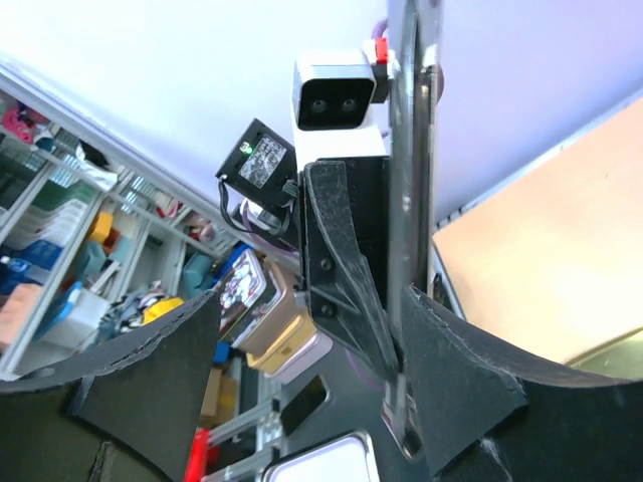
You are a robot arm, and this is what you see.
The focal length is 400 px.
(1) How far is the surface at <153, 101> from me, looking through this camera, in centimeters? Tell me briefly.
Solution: Close to 68.1 cm.
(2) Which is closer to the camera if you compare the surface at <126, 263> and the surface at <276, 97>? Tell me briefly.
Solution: The surface at <276, 97> is closest.
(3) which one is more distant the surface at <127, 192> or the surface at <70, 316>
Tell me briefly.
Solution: The surface at <127, 192> is the farther one.
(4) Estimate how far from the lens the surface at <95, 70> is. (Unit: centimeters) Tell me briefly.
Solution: Around 63.9 cm.
